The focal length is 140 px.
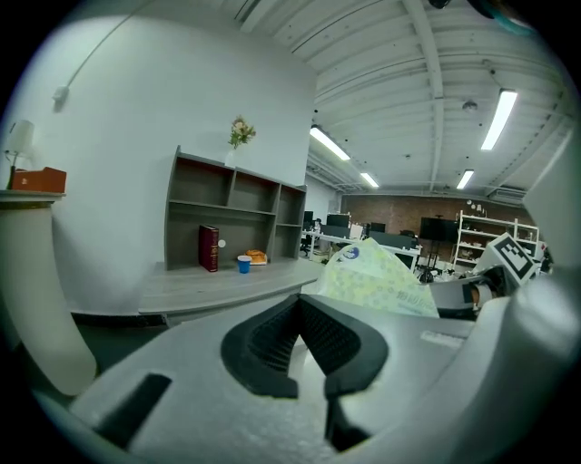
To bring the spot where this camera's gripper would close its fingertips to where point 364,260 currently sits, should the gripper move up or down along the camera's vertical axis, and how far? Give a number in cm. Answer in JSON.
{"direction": "up", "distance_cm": 2.1}

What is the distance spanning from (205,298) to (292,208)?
0.897m

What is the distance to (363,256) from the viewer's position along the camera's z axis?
0.144m

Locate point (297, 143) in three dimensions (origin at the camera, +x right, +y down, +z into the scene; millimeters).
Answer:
(39, -781, 1097)

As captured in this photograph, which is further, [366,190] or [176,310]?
[366,190]

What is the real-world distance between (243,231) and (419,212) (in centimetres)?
588.3

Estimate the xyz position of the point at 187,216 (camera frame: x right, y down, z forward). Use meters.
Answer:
(-0.584, -0.083, 0.649)

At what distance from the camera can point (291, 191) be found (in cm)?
105.4

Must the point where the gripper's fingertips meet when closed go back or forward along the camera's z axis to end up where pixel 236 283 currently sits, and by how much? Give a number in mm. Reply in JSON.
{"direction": "forward", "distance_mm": 465}

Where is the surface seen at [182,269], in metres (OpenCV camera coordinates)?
(-0.562, 0.196, 0.571)

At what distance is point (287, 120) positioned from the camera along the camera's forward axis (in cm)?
98.9

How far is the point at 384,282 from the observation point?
0.363 feet

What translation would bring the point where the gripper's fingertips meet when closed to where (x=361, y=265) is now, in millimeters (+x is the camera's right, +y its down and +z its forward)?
(67, -16, 28)

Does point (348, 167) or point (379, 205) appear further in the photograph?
point (379, 205)

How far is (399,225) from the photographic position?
4.361 metres

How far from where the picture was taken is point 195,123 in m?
0.581

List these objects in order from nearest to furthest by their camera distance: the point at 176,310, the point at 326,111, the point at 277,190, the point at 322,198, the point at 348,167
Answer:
the point at 176,310
the point at 277,190
the point at 326,111
the point at 348,167
the point at 322,198

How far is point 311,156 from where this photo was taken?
340.8 centimetres

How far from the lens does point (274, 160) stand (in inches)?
38.54

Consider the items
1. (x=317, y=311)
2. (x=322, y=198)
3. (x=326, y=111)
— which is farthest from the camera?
(x=322, y=198)

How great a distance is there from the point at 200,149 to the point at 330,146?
7.472 ft

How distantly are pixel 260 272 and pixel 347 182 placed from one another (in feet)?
16.183

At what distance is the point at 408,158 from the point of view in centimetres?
252.8

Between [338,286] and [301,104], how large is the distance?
1.598m

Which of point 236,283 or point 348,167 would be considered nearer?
point 236,283

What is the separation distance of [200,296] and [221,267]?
29.3 centimetres

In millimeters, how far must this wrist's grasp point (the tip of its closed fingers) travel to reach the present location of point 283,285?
564
